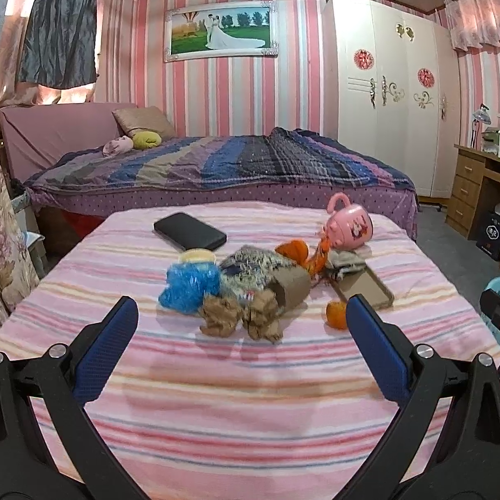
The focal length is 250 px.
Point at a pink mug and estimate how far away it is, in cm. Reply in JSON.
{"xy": [348, 228], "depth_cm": 41.8}
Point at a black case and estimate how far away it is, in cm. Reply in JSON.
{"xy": [186, 231], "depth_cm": 48.5}
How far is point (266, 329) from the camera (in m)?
0.27
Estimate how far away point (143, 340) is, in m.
0.26
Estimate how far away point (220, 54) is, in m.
2.42
